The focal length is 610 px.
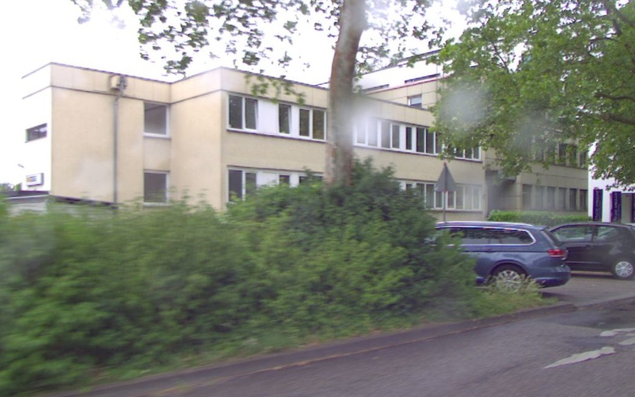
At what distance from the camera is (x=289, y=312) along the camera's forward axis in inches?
288

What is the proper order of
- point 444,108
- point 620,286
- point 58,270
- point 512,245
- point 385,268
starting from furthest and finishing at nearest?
point 444,108, point 620,286, point 512,245, point 385,268, point 58,270

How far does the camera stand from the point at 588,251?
1693cm

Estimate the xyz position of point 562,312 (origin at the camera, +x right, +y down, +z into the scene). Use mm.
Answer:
(4120, 1873, 10664)

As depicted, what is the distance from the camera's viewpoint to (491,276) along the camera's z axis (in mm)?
12445

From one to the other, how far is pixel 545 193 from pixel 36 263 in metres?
38.4

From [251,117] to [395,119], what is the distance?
874cm

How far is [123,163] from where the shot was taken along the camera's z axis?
2389 centimetres

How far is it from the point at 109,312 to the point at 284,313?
2095 mm

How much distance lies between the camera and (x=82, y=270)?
634 centimetres

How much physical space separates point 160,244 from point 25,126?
20477 millimetres

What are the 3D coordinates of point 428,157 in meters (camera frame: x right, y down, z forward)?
(5.74, -2.04, 32.38)

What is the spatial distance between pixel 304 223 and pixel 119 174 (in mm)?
16023

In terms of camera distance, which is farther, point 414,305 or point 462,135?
point 462,135

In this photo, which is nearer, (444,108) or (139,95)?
(444,108)

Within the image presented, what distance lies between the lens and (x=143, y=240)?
6596 mm

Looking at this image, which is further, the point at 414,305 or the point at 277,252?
the point at 414,305

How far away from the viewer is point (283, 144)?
82.6 feet

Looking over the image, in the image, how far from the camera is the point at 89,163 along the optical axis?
22843 mm

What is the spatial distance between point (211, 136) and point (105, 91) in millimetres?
4583

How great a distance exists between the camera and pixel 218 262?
6.78m

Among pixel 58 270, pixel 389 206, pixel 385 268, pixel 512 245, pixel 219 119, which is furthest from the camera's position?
pixel 219 119

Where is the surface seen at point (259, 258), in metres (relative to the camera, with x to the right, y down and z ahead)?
(-0.72, 0.72, 7.53)
